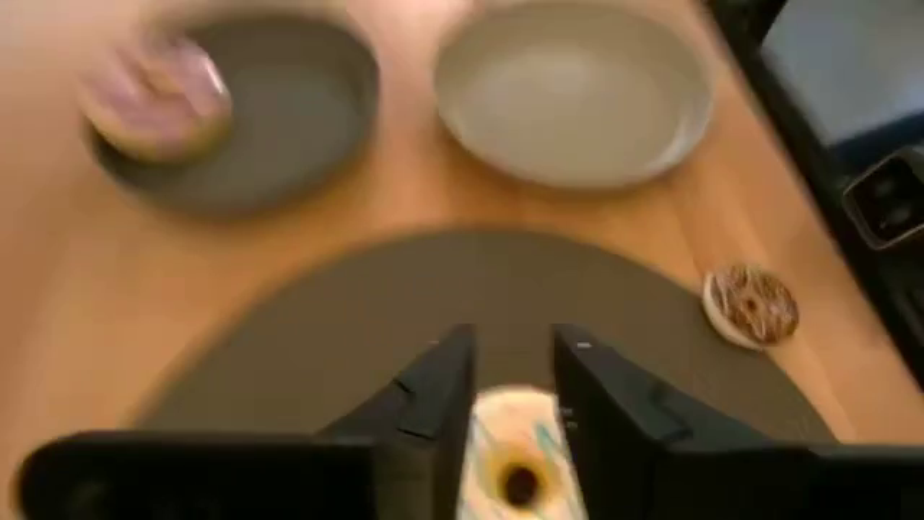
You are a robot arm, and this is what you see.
how far is the pink donut near x=156, y=98 from the white donut near x=504, y=465 in real life
30.3 centimetres
More than 20 centimetres wide: is that true of the pink donut near x=156, y=98? Answer yes or no.
no
Give me the depth of the white donut near x=504, y=465.
20.4 centimetres
